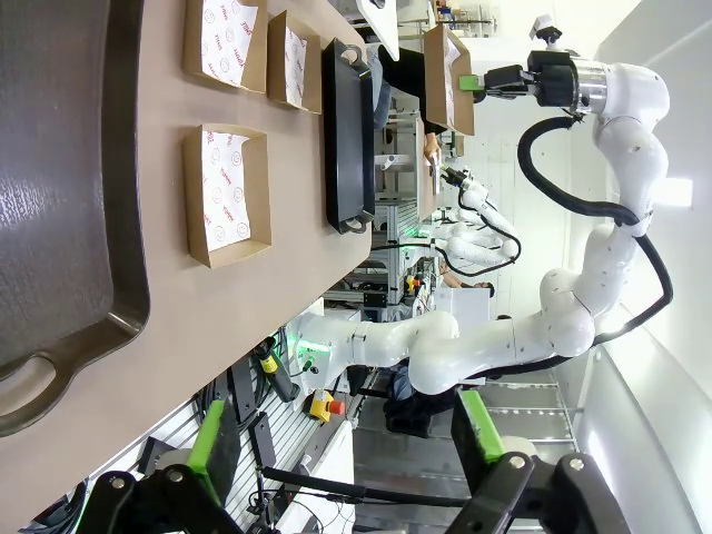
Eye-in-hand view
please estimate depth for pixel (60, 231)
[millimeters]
235 mm
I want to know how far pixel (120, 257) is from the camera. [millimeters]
289 mm
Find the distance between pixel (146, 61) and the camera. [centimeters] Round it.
30 cm
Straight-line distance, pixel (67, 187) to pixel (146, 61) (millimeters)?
146 mm
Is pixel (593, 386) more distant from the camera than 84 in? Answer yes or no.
yes
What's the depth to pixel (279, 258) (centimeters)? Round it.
59 cm
